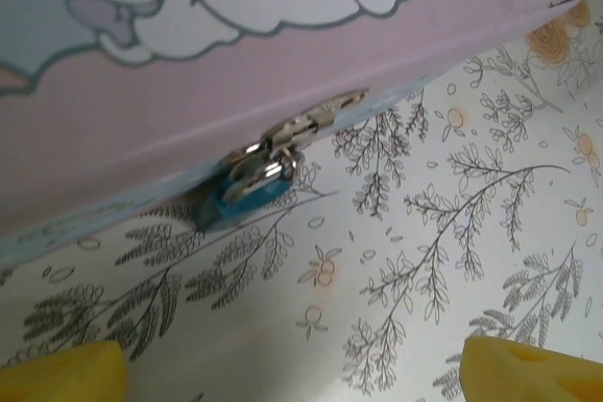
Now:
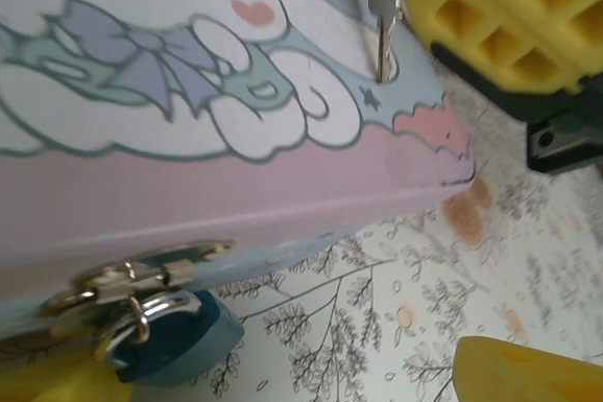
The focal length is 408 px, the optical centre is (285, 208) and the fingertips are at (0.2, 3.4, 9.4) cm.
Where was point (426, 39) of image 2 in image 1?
out of view
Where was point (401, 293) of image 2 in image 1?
[455, 96]
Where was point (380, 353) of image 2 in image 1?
[424, 143]
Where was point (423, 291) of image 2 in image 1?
[481, 98]
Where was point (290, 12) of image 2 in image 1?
out of view
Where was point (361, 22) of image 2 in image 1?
out of view
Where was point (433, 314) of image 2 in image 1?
[489, 121]
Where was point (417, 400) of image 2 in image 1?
[458, 190]
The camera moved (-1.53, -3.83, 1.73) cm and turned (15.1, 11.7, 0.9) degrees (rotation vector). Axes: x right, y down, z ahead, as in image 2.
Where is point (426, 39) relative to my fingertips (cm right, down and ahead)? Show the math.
Match in image 1: out of view, so can't triangulate
Depth by eye ≈ 10.9 cm
Right of the camera = (x - centre x) * depth / focal length = (426 - 285) * 10.9 / 408 = 3.8 cm
Down from the camera = (y - centre y) * depth / focal length = (39 - 208) * 10.9 / 408 = -4.5 cm
Offset = (right, down, depth) - fingertips = (3.8, -4.5, 10.9) - (0.2, 3.4, 9.4) = (3.6, -7.9, 1.5) cm
Would the fingertips close on that exact spot? no
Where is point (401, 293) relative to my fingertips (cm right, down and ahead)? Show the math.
Match in image 1: (455, 96)
Lens distortion: small
Corrected for the turn = (455, 96) rotated by (-15.1, -11.7, -0.9) degrees = (358, 208)
Shift in y = 208 - 293 = -85 px
Pixels from centre = 208 - 208 = 0 px
Depth = (focal length * move down - pixels from centre * move ahead) / shift = (408 * (-3.83) - 0 * 1.73) / (-85) = (-1562.64 - 0) / (-85) = -1562.64 / (-85) = 18.4 cm
Right of the camera = (x - centre x) * depth / focal length = (401 - 285) * 18.4 / 408 = 5.2 cm
Down from the camera = (y - centre y) * depth / focal length = (293 - 208) * 18.4 / 408 = 3.8 cm
Offset = (right, down, depth) - fingertips = (5.2, 3.8, 18.4) - (0.2, 3.4, 9.4) = (5.0, 0.4, 9.0) cm
Would the fingertips close on that exact spot? no
